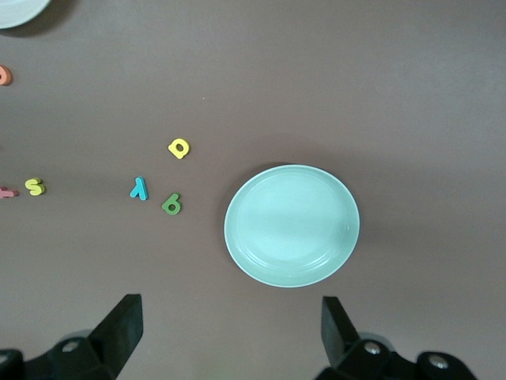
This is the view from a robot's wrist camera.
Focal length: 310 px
| end effector to the blue plate at (292, 221) axial | 30.2 centimetres |
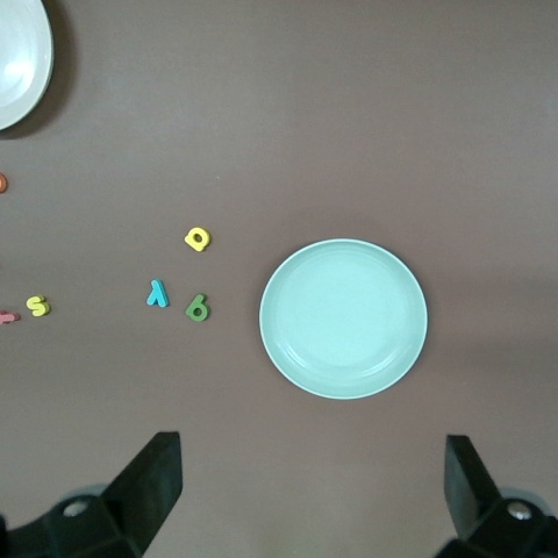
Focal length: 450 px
| end effector to the blue plate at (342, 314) axial | 38.8 centimetres |
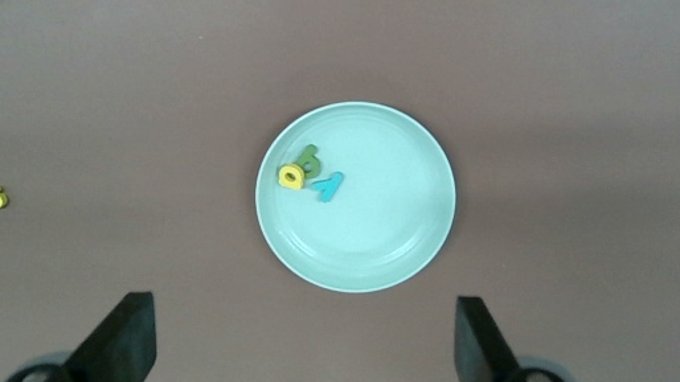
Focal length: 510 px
| end effector to the blue plate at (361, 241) axial | 36.4 centimetres |
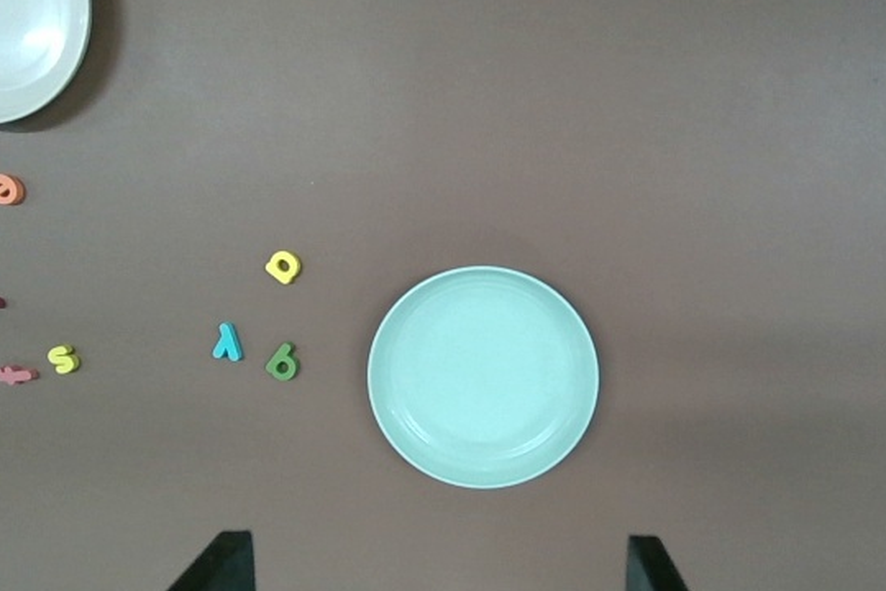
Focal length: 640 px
| end effector to the blue plate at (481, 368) axial | 40.1 centimetres |
